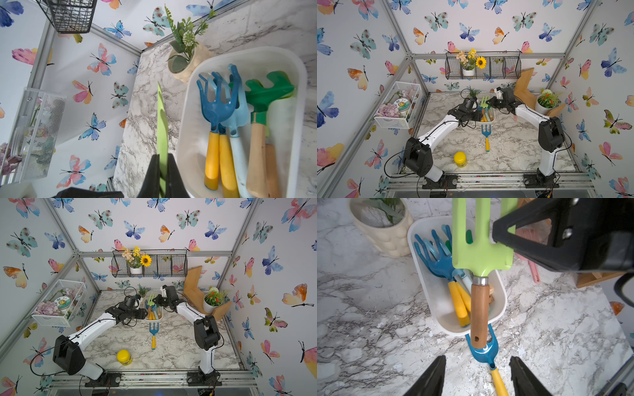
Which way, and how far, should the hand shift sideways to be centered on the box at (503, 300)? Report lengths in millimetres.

right 62

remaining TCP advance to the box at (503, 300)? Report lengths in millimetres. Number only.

164

